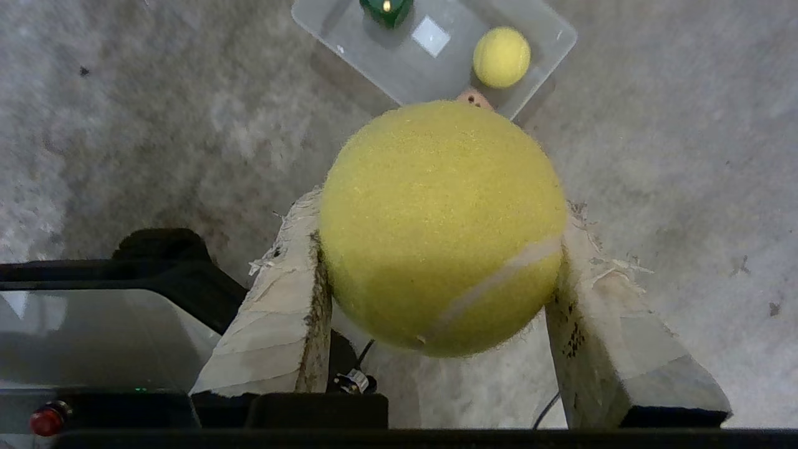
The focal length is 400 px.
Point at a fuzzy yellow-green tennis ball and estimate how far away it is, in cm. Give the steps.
Location: (502, 53)
Opposite edges: (481, 37), (521, 77)
Span in pixels = √((521 - 481)² + (77 - 37)²) = 57 px
True span ≈ 6.5 cm
Depth = focal length × true span / span in pixels = 400 × 6.5 / 57 = 45.6 cm
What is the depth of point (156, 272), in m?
0.352
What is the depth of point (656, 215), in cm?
54.2
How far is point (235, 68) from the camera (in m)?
0.524
